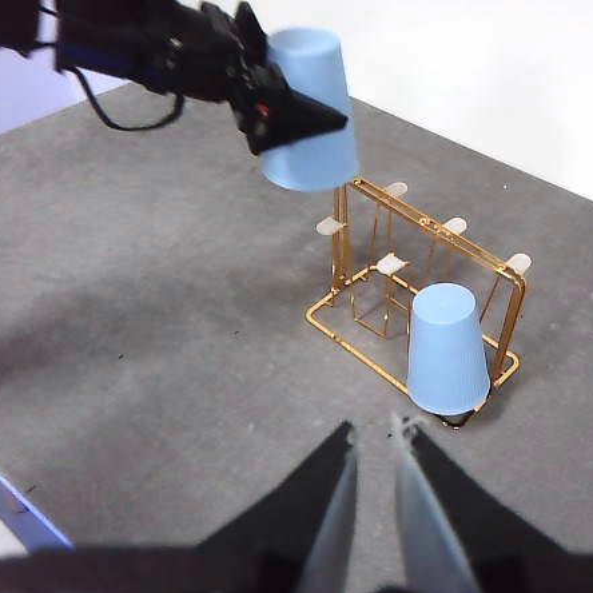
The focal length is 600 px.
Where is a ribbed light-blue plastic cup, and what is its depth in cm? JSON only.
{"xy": [448, 370], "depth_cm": 54.2}
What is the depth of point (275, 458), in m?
0.577
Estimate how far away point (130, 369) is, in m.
0.633
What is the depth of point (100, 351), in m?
0.645
